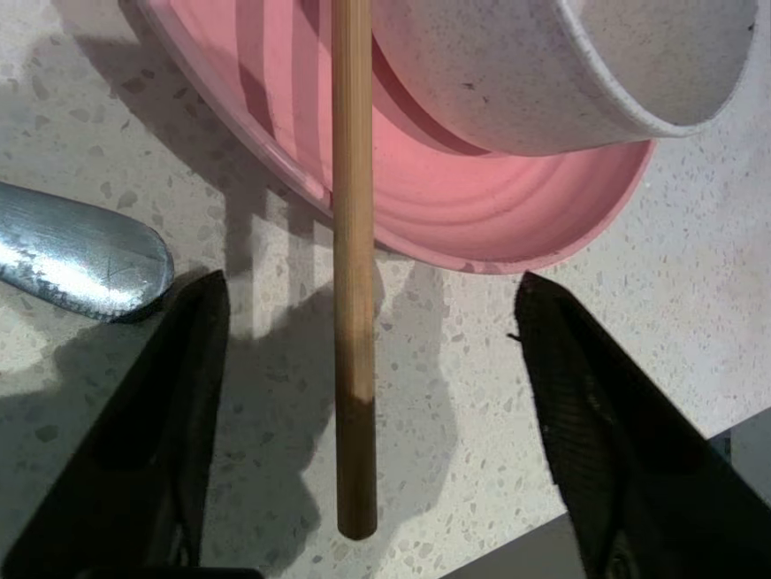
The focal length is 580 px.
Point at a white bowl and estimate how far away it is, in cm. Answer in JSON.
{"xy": [545, 76], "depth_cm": 11.4}
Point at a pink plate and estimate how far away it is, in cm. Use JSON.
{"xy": [482, 211], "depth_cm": 16.9}
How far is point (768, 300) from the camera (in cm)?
31.6
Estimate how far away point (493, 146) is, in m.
0.149
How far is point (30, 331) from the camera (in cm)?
11.0
